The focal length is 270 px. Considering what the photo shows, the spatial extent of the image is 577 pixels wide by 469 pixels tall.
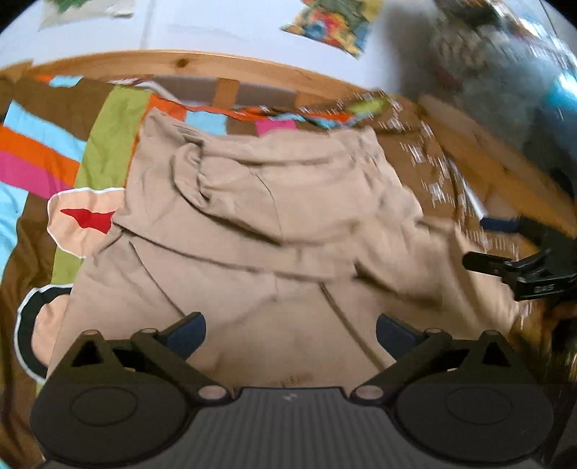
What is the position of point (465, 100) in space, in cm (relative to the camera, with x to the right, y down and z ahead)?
(43.2, -37.5, 48.5)

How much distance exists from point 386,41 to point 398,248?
0.61 meters

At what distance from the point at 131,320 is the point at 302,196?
0.25m

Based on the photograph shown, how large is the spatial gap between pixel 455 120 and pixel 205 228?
2.286 feet

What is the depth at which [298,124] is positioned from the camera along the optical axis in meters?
0.54

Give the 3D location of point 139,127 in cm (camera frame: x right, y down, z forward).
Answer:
(-25.0, -20.4, 35.8)

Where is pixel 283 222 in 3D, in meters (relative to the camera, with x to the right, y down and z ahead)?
(-0.009, -0.035, 0.325)

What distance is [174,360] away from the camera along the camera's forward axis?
0.07 metres

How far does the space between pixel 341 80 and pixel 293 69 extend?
135 mm

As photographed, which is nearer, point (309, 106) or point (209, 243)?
point (209, 243)

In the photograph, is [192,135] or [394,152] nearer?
[192,135]

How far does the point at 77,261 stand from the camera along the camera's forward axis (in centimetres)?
22.4

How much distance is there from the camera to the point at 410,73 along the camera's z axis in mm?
643

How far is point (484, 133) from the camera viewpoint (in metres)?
0.50

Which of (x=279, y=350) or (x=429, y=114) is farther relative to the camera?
(x=429, y=114)

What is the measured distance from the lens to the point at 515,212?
452mm

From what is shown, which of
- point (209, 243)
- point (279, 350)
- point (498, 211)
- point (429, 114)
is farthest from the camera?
point (429, 114)

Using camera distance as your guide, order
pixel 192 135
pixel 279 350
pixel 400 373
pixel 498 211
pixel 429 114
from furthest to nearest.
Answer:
pixel 429 114, pixel 498 211, pixel 192 135, pixel 279 350, pixel 400 373

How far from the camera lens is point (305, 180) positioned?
1.192 feet

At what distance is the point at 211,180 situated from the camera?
0.33 m

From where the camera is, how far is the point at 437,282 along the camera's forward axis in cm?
35.2

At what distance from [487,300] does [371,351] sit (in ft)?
0.72

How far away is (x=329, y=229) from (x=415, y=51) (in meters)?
0.71
